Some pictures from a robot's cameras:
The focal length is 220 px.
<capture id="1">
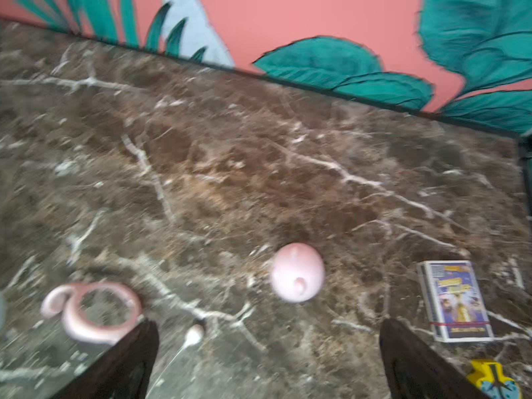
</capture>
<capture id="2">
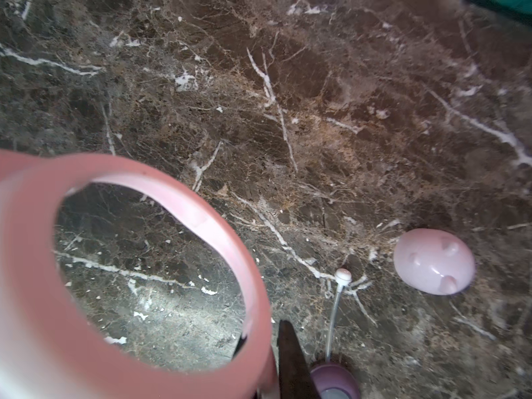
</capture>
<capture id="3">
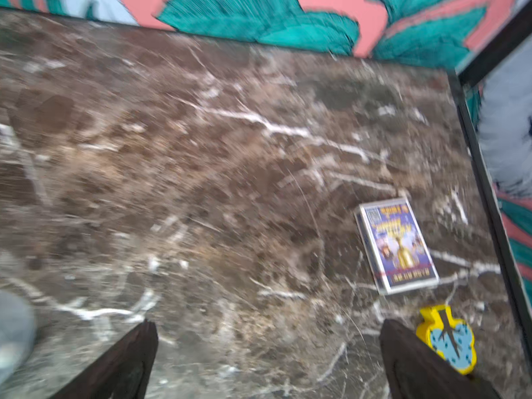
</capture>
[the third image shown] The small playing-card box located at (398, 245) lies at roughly 24 centimeters from the camera.
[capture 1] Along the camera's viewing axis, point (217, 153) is 36 centimeters out.
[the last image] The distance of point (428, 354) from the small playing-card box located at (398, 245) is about 19 centimeters.
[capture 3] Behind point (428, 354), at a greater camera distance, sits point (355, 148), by 23 centimeters.
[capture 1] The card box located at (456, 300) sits 28 centimeters from the camera.
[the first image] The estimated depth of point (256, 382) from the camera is 25 centimeters.
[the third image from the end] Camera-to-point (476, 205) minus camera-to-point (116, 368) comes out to 28 centimeters.
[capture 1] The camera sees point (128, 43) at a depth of 46 centimeters.
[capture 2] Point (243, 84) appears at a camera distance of 30 centimeters.
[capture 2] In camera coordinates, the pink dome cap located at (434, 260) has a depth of 22 centimeters.
